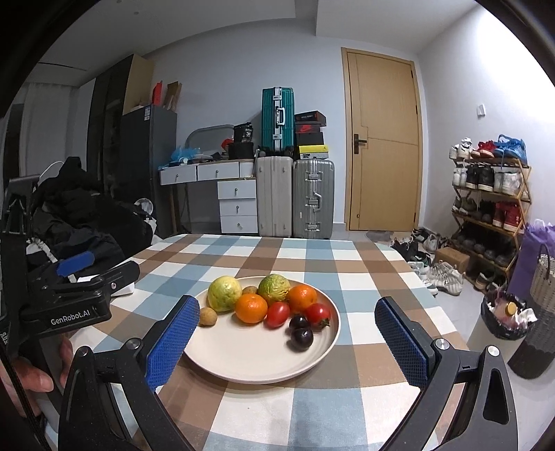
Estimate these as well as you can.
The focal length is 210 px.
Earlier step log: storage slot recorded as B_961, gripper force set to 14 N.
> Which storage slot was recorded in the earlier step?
B_961
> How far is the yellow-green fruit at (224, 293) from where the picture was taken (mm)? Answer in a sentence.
The z-distance from the camera to the yellow-green fruit at (224, 293) is 267 mm.
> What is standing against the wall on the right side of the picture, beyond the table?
A rack full of shoes
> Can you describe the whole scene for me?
A plate of mixed fruit sits on a table covered with a checked cloth in blue, brown and white. Behind it are suitcases, a white desk with drawers and a closed wooden door, with a rack full of shoes on the right. A hand is visible at the lower left, and dark gripper parts reach in from the bottom edge.
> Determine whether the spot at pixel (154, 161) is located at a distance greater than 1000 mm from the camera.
yes
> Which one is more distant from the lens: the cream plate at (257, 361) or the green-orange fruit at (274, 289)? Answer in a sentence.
Comparing how far the cream plate at (257, 361) and the green-orange fruit at (274, 289) are from the camera, the farther is the green-orange fruit.
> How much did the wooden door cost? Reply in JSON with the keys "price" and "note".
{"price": null, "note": "The price can't be told from the photo."}
